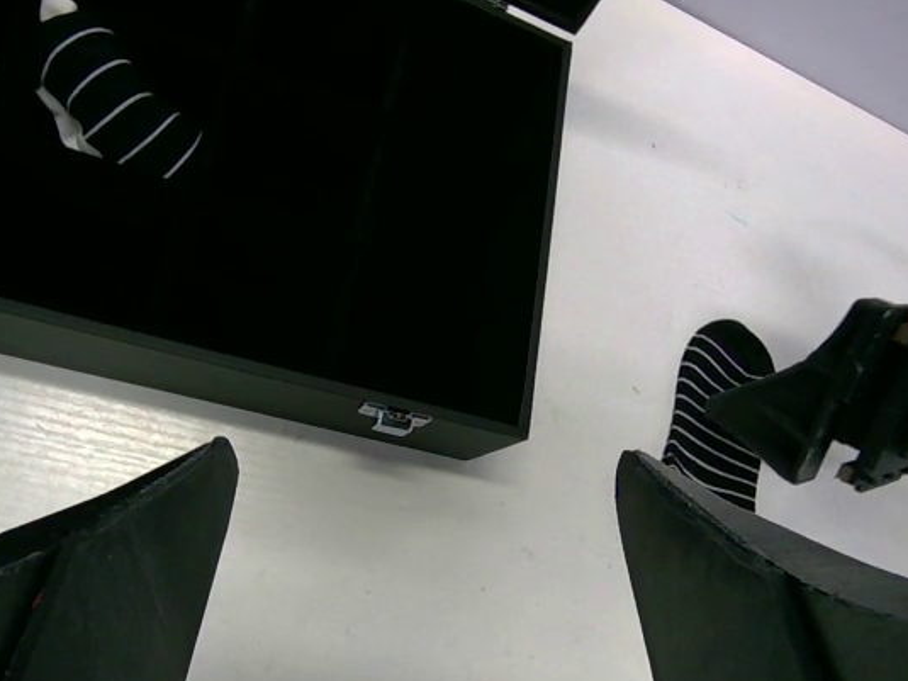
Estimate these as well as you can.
The sock @ (107, 114) is approximately 4.5 centimeters in width.
The box @ (341, 277) and the sock @ (107, 114) are 13.2 centimeters apart.
